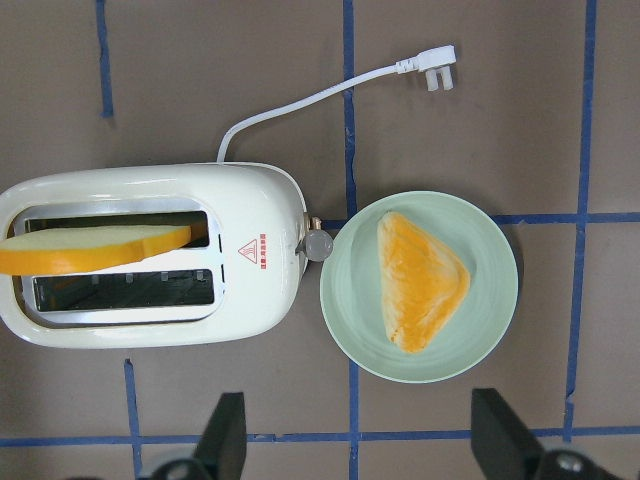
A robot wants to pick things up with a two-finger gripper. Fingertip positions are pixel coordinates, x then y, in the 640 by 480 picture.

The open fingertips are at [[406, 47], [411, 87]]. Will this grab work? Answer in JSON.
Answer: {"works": true}

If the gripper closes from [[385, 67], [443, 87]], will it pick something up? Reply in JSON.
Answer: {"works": false, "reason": "too_narrow"}

